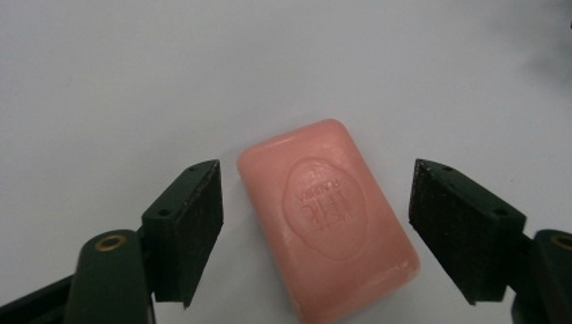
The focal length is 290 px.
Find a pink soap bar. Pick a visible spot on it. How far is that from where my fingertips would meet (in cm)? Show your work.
Where the fingertips would meet: at (311, 181), depth ≈ 11.4 cm
Pink soap bar: at (344, 253), depth ≈ 11.3 cm
Forward = object depth - fingertip depth = 11.3 - 11.4 = -0.1 cm
Right of the fingertips ≈ 1.3 cm
Down from the fingertips ≈ 2.8 cm
Total distance = sqrt(forward^2 + right^2 + down^2) = sqrt((-0.1)^2 + 1.3^2 + 2.8^2) = 3.1 cm
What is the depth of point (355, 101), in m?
0.170
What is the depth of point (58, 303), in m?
0.060
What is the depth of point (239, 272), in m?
0.135
